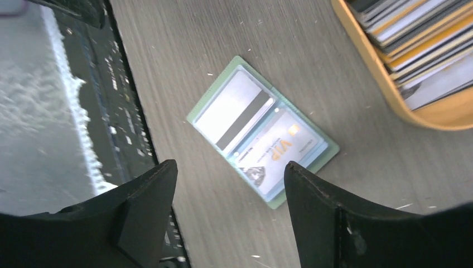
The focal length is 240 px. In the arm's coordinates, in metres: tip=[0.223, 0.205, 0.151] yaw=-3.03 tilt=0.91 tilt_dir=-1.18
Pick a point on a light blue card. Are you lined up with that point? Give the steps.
Light blue card: at (281, 146)
Where the gripper would land if it went straight down: (269, 151)
Error right in the picture ≈ 0.014 m
Error up in the picture ≈ 0.006 m
Picture right, in the arm's axes = (cos(yaw), sin(yaw)) = (cos(-3.03), sin(-3.03)) = (-0.994, -0.111)
Picture up, in the arm's axes = (-sin(yaw), cos(yaw)) = (0.111, -0.994)
Move = error right · picture right + error up · picture up = 0.014 · (-0.994, -0.111) + 0.006 · (0.111, -0.994) = (-0.013, -0.008) m
Goal = tip + move = (0.223, 0.205) + (-0.013, -0.008) = (0.210, 0.197) m
Distance to move = √((-0.013)² + (-0.008)²) = 0.015 m
Lined up (within 0.02 m)? 0.015 < 0.02, so yes
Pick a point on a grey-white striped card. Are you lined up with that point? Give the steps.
Grey-white striped card: at (234, 111)
Where the gripper would land if it went straight down: (269, 151)
Error right in the picture ≈ -0.041 m
Error up in the picture ≈ 0.046 m
Picture right, in the arm's axes = (cos(yaw), sin(yaw)) = (cos(-3.03), sin(-3.03)) = (-0.994, -0.111)
Picture up, in the arm's axes = (-sin(yaw), cos(yaw)) = (0.111, -0.994)
Move = error right · picture right + error up · picture up = -0.041 · (-0.994, -0.111) + 0.046 · (0.111, -0.994) = (0.046, -0.041) m
Goal = tip + move = (0.223, 0.205) + (0.046, -0.041) = (0.269, 0.164) m
Distance to move = √(0.046² + (-0.041)²) = 0.062 m
Lined up (within 0.02 m)? 0.062 ≥ 0.02, so no
